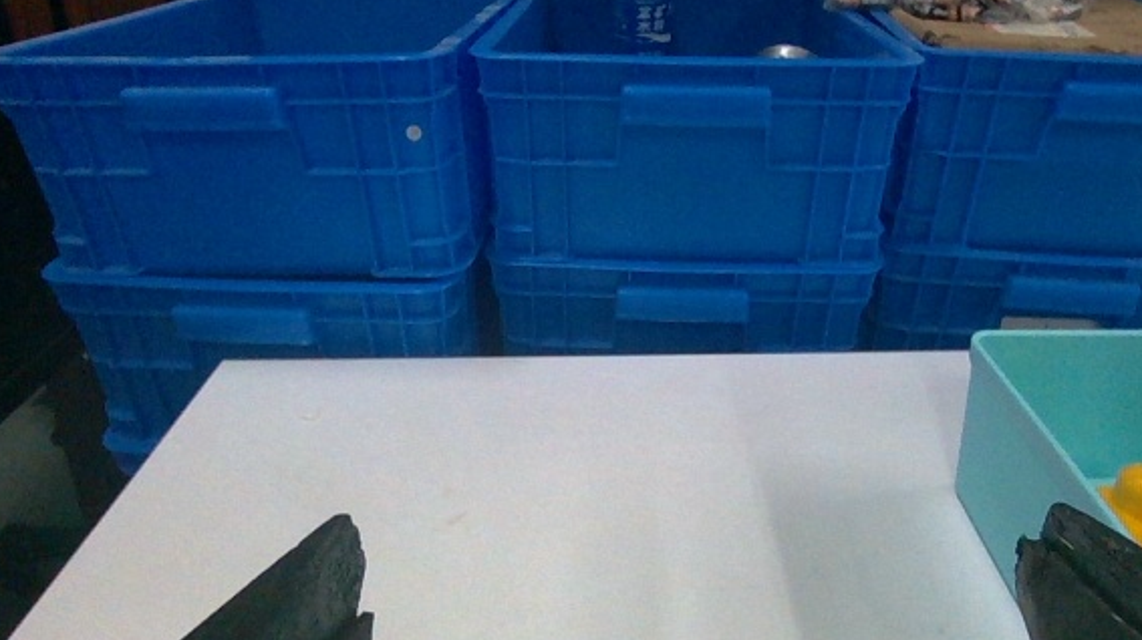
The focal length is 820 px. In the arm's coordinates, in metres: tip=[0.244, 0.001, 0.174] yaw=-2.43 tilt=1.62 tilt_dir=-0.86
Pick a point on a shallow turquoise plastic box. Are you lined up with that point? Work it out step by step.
Shallow turquoise plastic box: at (1066, 407)
Going straight down, the gripper lands: below the image
Gap right in the image ≈ 0.243 m
Gap up in the image ≈ 0.311 m
Image right, in the arm's axes = (cos(yaw), sin(yaw)) = (cos(-2.43), sin(-2.43)) = (-0.757, -0.653)
Image up, in the arm's axes = (-sin(yaw), cos(yaw)) = (0.653, -0.757)
Move = gap right × image right + gap up × image up = 0.243 × (-0.757, -0.653) + 0.311 × (0.653, -0.757) = (0.019, -0.394) m
New position = tip + move = (0.244, 0.001) + (0.019, -0.394) = (0.263, -0.393) m
Distance to move = √(0.019² + (-0.394)²) = 0.394 m
Lined up (within 0.02 m)? 0.394 ≥ 0.02, so no
